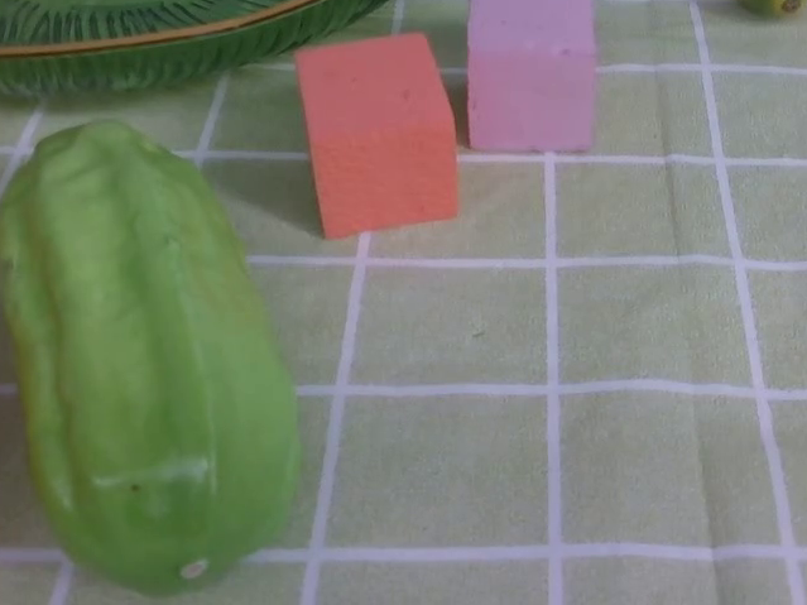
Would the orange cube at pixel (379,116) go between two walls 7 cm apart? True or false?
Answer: True.
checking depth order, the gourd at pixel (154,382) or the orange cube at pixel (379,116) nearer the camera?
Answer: The gourd.
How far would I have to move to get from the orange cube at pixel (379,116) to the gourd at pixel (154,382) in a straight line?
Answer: 9.1 cm.
